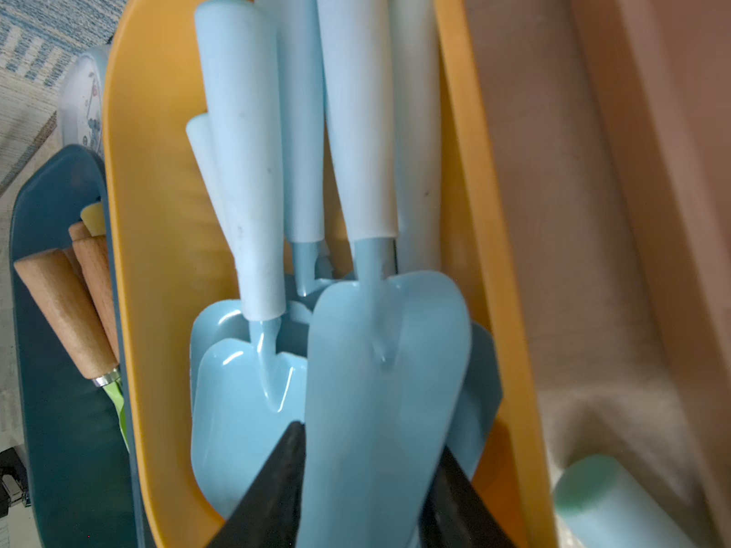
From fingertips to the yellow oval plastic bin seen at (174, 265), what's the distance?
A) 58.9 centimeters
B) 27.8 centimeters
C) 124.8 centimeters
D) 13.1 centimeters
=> D
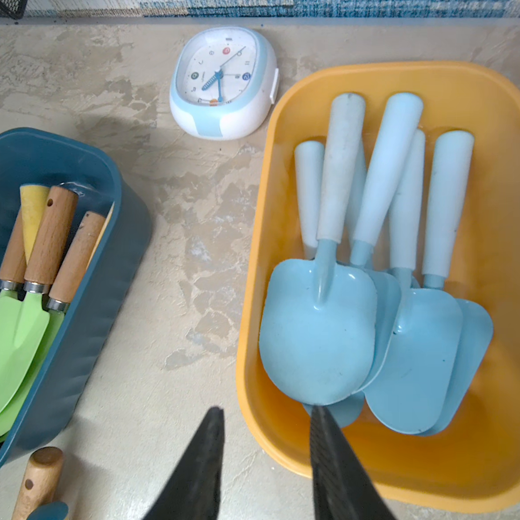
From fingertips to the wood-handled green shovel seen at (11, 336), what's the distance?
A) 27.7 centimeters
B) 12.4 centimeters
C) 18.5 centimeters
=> A
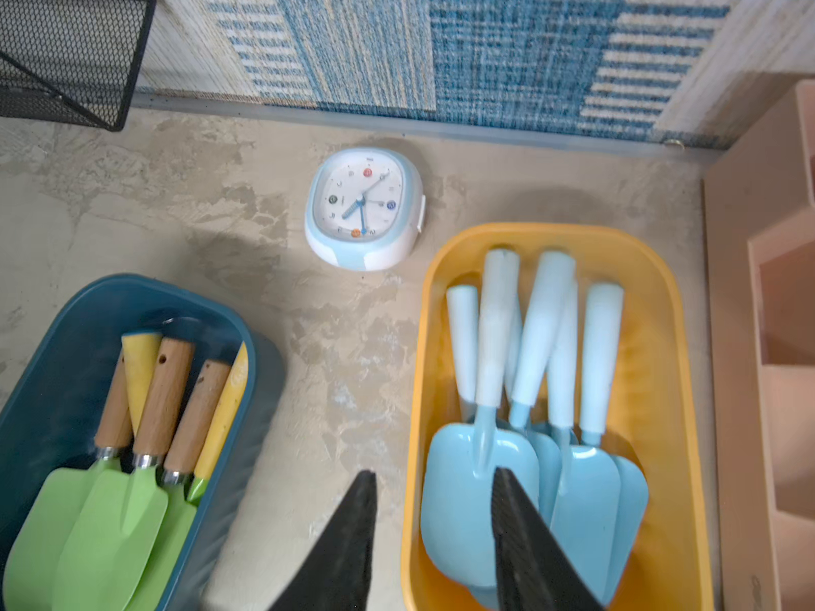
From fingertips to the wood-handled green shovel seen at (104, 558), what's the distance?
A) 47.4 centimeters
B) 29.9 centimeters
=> B
